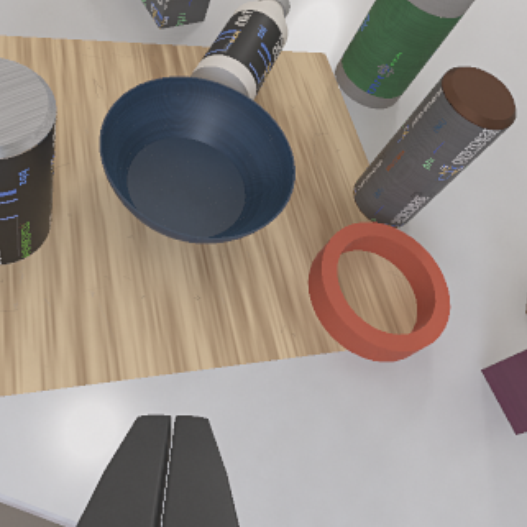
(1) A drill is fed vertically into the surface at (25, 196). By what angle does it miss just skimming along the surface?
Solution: 0 degrees
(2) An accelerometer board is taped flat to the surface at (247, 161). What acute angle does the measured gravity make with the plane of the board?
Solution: 34 degrees
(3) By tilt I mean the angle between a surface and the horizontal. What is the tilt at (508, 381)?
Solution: 90 degrees
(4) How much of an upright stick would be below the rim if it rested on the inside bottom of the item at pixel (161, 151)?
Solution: 43 mm
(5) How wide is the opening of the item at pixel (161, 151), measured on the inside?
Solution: 135 mm
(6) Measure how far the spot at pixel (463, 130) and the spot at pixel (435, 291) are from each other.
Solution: 120 mm
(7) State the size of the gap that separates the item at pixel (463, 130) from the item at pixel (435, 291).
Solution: 13 mm
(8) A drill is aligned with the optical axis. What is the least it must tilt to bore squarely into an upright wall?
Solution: 57 degrees
